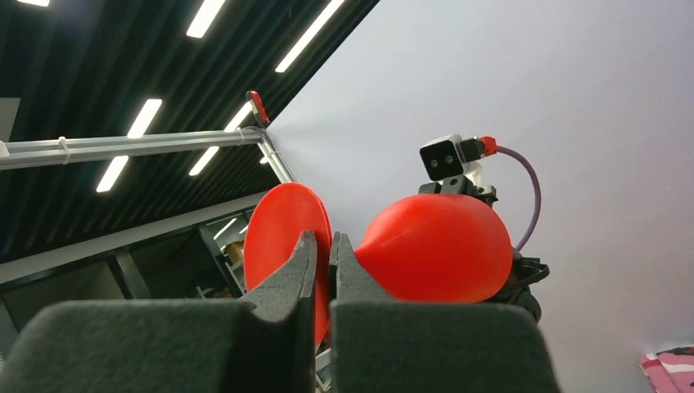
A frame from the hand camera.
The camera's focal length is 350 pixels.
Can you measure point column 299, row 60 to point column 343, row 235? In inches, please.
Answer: 119 inches
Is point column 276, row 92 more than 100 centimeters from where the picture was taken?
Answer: Yep.
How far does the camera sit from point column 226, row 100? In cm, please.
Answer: Approximately 282 centimeters.
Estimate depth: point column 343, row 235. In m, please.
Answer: That's 0.14 meters.
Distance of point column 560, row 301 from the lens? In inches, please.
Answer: Roughly 27 inches from the viewpoint.
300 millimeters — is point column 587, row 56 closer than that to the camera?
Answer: Nope.
